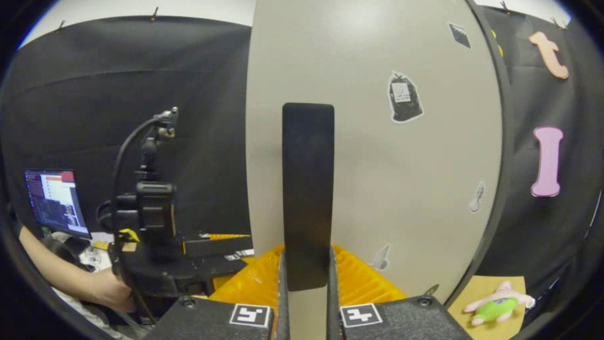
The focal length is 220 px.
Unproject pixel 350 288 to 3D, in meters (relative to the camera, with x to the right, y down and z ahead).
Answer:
(0.023, 0.064, 0.087)

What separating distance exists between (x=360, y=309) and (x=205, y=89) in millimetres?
821

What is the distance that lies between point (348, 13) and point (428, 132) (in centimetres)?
14.7

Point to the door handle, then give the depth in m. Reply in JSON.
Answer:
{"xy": [308, 193], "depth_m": 0.122}

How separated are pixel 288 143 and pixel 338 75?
0.077 meters

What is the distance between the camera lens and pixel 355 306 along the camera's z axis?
0.068 metres

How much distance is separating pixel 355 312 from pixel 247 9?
122.8 centimetres

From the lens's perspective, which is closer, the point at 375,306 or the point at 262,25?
the point at 375,306

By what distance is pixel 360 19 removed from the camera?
142mm

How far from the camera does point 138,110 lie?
1.929 feet

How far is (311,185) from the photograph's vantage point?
0.122 metres

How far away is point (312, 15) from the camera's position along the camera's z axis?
0.133 metres

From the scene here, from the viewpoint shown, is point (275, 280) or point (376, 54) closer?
point (275, 280)

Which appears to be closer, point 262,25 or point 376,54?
point 262,25

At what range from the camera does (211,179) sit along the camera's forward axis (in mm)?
693

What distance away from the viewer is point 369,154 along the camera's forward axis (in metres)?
0.160

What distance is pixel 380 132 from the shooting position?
0.526ft

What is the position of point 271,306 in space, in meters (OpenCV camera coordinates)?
(-0.013, 0.066, 0.074)
